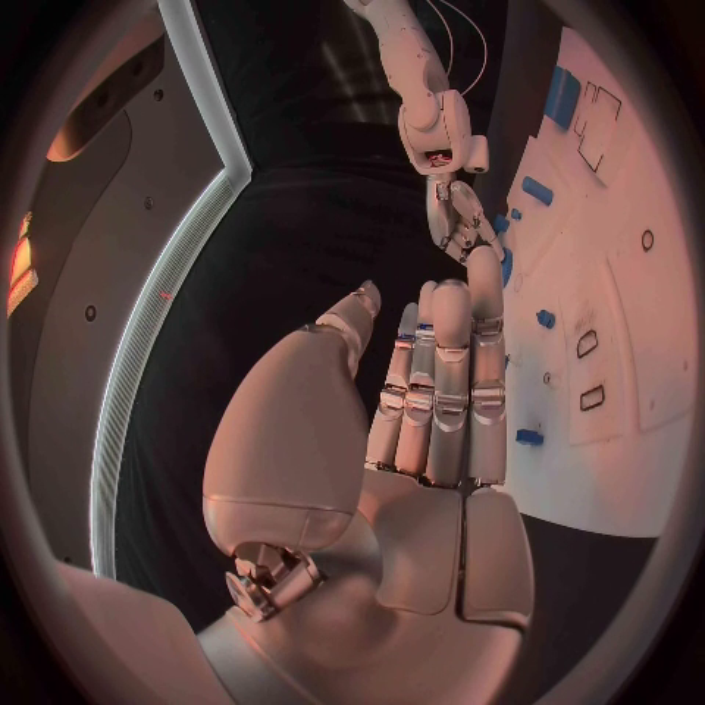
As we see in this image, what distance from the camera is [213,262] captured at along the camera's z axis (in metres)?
0.98

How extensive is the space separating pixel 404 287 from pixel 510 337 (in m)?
0.53

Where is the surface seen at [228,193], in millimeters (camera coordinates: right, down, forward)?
(-949, -963, 1118)

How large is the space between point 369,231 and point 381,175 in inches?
15.96

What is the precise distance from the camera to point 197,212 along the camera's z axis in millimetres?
968

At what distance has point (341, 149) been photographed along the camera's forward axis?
1026 mm

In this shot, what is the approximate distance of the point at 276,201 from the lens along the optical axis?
1.04m

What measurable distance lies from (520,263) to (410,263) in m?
0.57

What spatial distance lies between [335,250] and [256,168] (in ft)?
3.90

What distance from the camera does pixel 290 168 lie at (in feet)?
3.80

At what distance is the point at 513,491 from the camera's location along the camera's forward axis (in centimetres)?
15.6

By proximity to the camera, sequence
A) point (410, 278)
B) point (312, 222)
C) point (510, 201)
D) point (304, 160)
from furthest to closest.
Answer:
point (304, 160) > point (312, 222) > point (410, 278) > point (510, 201)

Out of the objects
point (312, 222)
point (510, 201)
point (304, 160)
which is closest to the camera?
point (510, 201)

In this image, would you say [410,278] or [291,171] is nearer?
[410,278]

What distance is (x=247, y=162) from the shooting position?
3.866 ft

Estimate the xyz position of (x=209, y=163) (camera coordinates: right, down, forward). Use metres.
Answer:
(-1.070, -1.116, 0.957)

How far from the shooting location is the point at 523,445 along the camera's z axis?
162mm

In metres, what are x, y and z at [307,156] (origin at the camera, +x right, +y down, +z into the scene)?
(-0.334, -1.115, 1.111)

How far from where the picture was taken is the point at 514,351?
0.22m

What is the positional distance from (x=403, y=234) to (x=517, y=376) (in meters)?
0.76

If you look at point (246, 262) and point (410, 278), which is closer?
point (410, 278)

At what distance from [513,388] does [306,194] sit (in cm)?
123.0

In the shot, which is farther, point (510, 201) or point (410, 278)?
point (410, 278)
